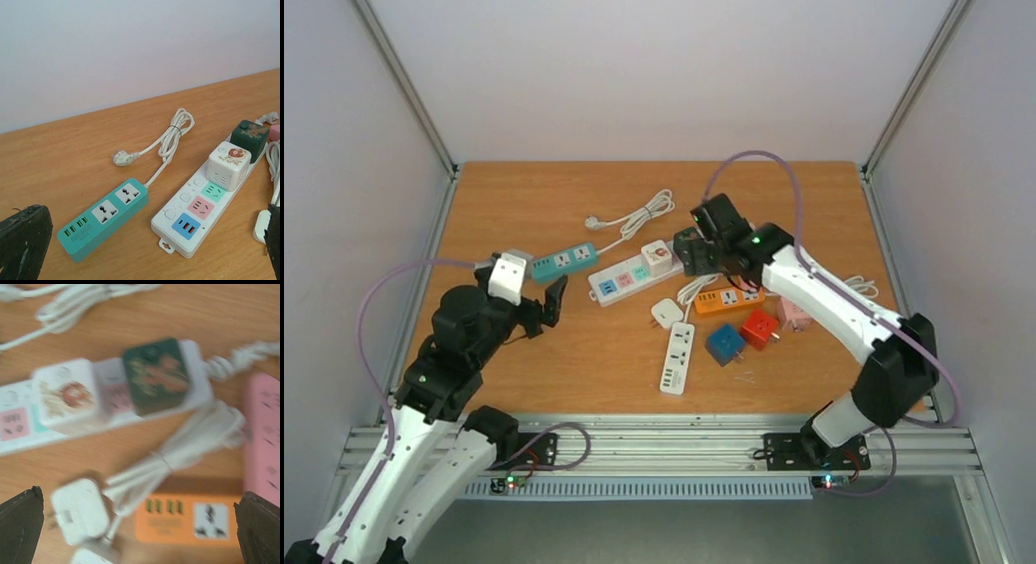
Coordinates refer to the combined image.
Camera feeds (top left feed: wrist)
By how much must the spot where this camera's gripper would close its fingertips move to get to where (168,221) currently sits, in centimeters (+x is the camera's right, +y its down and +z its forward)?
(3.8, 9.6, 26.2)

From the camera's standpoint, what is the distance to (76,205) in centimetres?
43.0

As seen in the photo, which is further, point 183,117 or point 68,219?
point 183,117

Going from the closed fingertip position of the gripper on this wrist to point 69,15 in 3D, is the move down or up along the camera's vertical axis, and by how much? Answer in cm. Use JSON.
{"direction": "up", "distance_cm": 30.2}

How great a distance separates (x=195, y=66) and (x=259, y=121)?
0.839ft

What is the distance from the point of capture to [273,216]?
84 millimetres

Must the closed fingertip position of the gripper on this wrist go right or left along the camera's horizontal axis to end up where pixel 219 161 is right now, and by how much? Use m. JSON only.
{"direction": "right", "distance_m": 0.123}

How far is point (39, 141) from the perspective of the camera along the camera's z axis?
0.576 metres

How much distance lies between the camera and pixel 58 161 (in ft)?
1.711

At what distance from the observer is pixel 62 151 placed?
0.542m

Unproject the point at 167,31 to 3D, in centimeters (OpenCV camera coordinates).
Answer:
(7.2, -28.2, 58.4)

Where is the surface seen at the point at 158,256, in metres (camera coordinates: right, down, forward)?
(0.029, 0.179, 0.349)

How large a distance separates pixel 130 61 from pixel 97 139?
0.738 feet

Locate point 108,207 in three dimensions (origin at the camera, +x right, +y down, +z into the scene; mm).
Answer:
(-52, 113, 386)

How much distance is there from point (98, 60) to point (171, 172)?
1.095 ft

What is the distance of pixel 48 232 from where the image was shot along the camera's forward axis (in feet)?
0.321

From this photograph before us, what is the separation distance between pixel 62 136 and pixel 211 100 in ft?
1.393

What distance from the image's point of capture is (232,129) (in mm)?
555

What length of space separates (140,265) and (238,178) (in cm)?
20.4

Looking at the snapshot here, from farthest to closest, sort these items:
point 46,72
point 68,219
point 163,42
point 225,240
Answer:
point 163,42
point 46,72
point 68,219
point 225,240

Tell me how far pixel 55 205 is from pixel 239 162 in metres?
0.337

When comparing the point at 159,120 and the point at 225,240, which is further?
the point at 159,120

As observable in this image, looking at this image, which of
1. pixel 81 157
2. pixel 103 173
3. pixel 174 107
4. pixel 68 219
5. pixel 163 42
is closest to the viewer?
pixel 68 219

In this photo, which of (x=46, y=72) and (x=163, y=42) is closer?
(x=46, y=72)

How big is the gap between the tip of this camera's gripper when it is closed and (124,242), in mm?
307

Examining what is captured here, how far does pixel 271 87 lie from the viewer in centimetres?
68.8

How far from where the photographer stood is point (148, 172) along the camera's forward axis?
47.5cm
